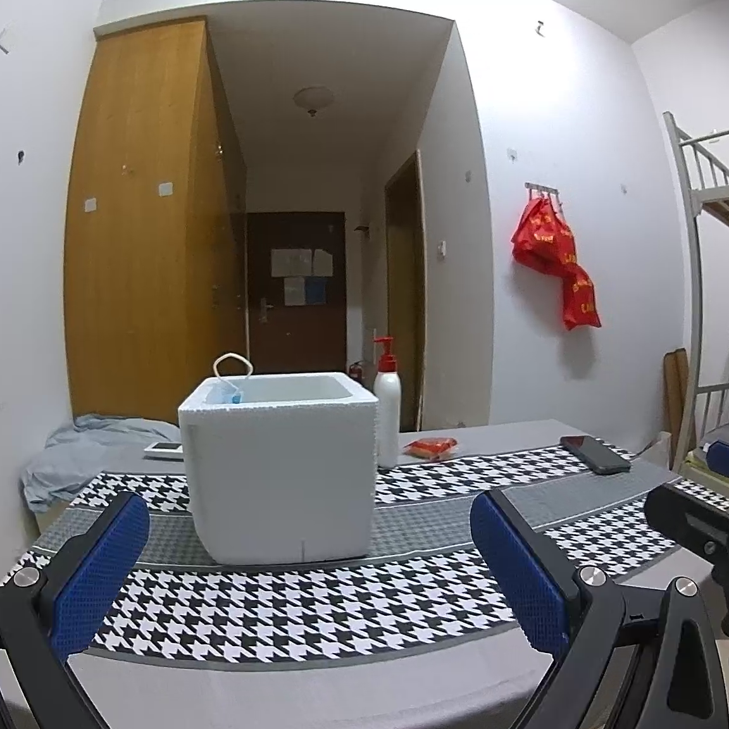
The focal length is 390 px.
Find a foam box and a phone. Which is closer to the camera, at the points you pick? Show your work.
Foam box: at (279, 466), depth ≈ 33.2 cm
Phone: at (602, 460), depth ≈ 49.8 cm
Depths: 33.2 < 49.8
Closer: foam box
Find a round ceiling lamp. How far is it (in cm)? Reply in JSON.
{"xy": [314, 97], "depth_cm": 222.9}
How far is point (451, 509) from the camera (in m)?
0.443
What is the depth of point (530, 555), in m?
0.075
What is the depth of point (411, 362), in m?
3.053
